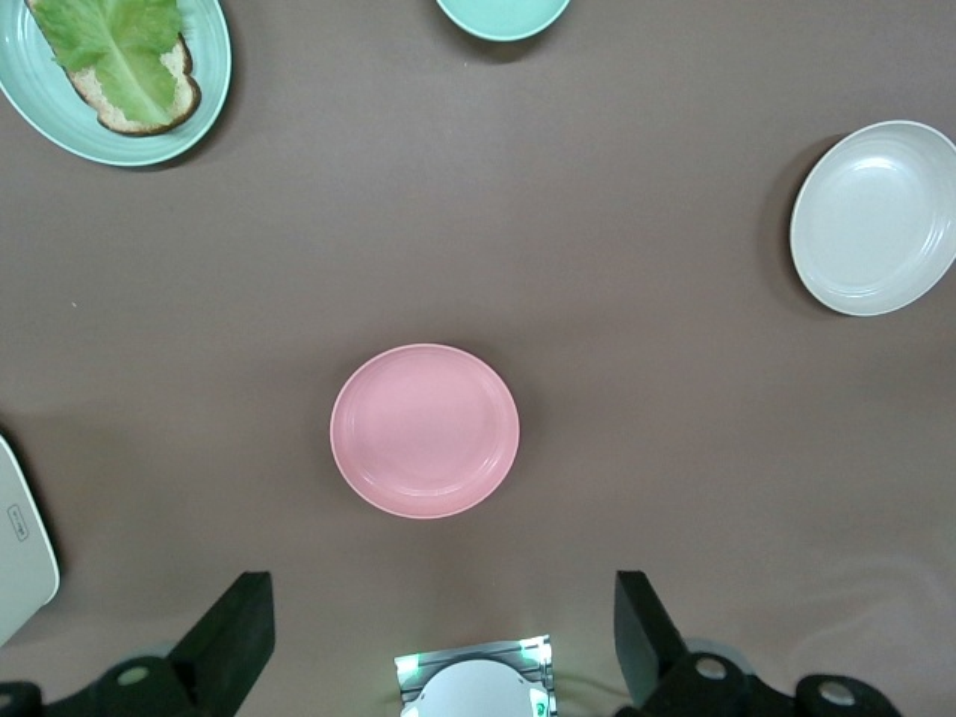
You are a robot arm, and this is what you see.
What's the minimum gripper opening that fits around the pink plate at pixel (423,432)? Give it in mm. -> 197 millimetres.
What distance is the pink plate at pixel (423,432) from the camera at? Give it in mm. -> 630 millimetres.
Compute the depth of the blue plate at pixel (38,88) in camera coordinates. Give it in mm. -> 500 millimetres.
